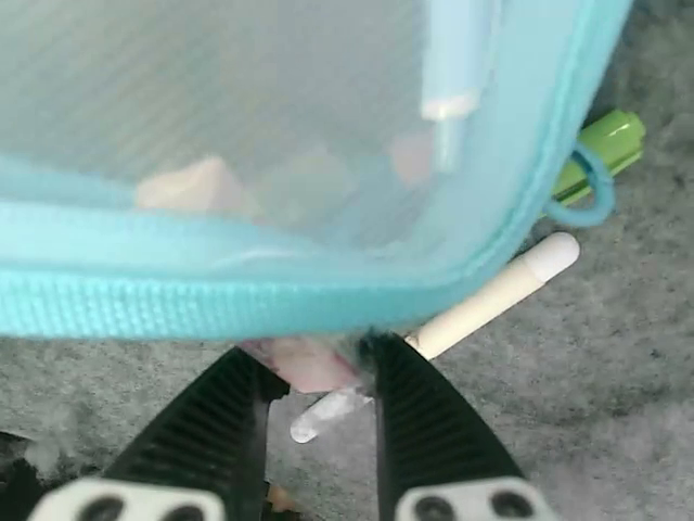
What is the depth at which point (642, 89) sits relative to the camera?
132 mm

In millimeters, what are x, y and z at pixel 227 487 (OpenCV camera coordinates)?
(-21, 37, 79)

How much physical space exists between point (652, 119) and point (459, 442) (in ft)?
0.351

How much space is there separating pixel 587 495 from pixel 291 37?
24.7 centimetres

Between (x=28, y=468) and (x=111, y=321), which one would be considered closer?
(x=111, y=321)

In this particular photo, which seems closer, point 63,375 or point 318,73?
point 318,73

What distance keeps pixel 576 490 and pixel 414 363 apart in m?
0.179

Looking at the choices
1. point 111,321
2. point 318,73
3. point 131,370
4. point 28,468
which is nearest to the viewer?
point 111,321

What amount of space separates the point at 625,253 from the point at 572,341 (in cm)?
4.1

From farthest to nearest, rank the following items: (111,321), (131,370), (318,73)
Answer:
(131,370), (318,73), (111,321)

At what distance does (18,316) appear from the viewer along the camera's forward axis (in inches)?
2.81

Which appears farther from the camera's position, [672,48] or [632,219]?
[632,219]

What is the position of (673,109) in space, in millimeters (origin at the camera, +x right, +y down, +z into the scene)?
(87, -42, 134)

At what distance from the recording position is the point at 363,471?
243 millimetres

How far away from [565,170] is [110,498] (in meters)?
0.130

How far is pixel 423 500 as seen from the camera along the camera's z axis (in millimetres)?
76

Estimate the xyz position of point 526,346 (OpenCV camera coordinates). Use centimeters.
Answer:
(6.5, 3.3, 18.7)

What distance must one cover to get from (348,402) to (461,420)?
118mm

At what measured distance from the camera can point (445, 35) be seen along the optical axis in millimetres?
115

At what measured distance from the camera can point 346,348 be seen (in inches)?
4.77

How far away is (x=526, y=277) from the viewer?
6.26 inches

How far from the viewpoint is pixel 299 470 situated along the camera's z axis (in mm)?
247

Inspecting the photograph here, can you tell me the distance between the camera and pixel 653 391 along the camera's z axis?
19.6 centimetres
